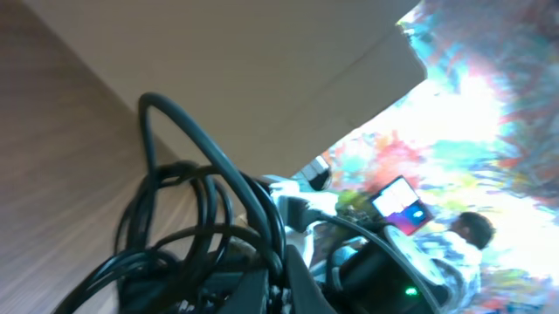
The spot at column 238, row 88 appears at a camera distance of 0.73 m.
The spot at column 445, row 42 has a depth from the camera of 2.03 m.
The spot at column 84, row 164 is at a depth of 0.54 m.
